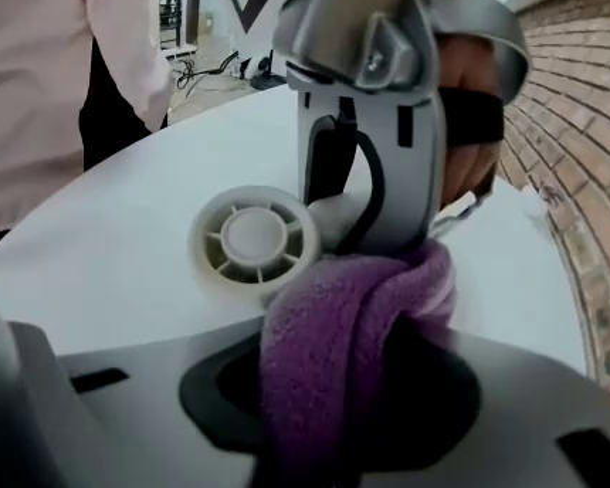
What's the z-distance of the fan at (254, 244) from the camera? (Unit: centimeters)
11.4 centimeters
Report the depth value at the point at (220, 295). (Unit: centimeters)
10.5 centimeters
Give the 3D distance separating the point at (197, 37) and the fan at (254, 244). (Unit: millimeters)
4877 millimeters
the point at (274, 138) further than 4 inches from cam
yes
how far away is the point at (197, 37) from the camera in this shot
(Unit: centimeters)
263.7 centimeters
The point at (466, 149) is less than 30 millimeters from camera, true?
no
